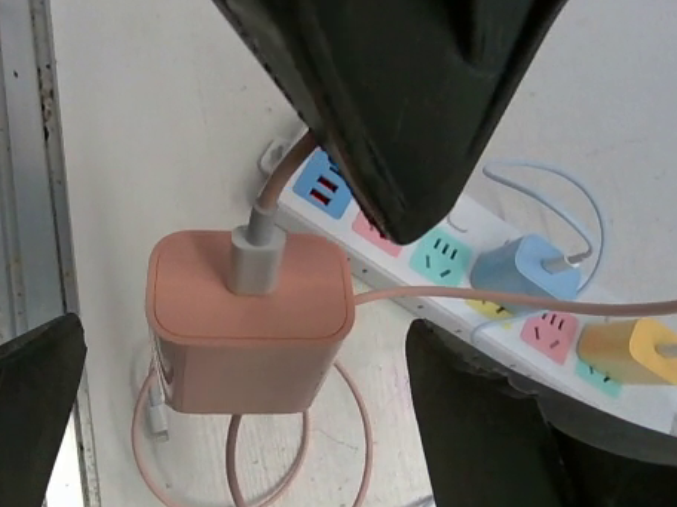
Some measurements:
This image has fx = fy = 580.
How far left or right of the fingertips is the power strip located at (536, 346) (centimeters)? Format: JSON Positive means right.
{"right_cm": 17.2}
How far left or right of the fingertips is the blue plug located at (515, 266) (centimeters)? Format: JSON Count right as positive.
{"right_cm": 14.2}
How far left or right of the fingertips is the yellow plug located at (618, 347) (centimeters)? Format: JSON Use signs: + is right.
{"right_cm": 20.8}
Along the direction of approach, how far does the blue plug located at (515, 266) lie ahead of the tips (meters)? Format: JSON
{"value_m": 0.121}
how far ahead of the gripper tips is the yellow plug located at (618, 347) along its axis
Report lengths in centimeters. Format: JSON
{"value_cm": 9.4}
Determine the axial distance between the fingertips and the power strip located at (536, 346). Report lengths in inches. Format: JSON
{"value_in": 4.2}
